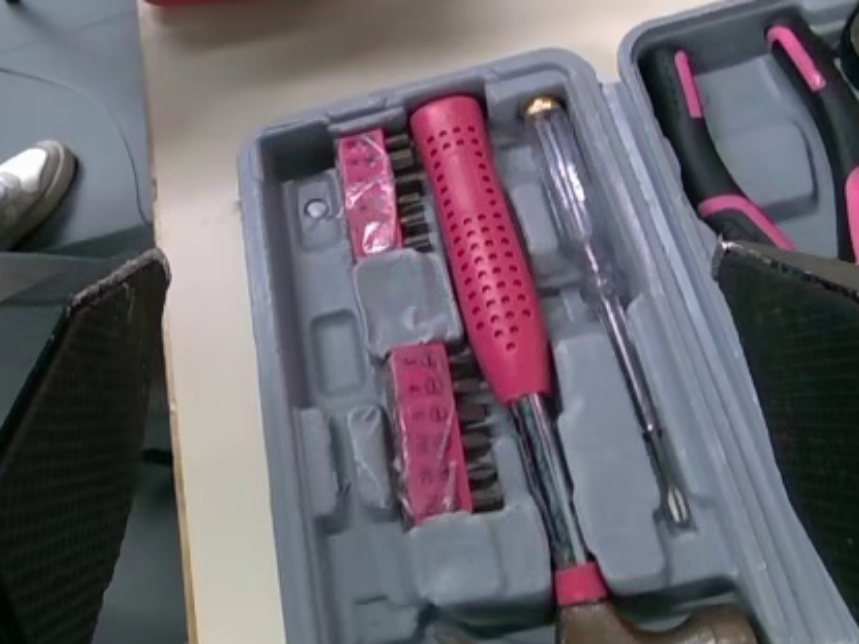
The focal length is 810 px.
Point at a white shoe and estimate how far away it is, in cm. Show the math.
Pixel: (25, 187)
Endpoints: (8, 159), (46, 218)
Size in the image = √((46 − 8)² + (218 − 159)²) = 70 px
True size ≈ 10.2 cm
Distance = focal length × true size / size in the image = 810 × 10.2 / 70 = 118.0 cm
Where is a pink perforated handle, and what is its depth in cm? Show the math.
Pixel: (485, 253)
Endpoints: (448, 259), (520, 239)
Size in the image = √((520 − 448)² + (259 − 239)²) = 75 px
True size ≈ 2.2 cm
Distance = focal length × true size / size in the image = 810 × 2.2 / 75 = 23.8 cm
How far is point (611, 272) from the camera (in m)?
0.235
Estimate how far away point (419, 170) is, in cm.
26.5
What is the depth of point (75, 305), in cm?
7.6
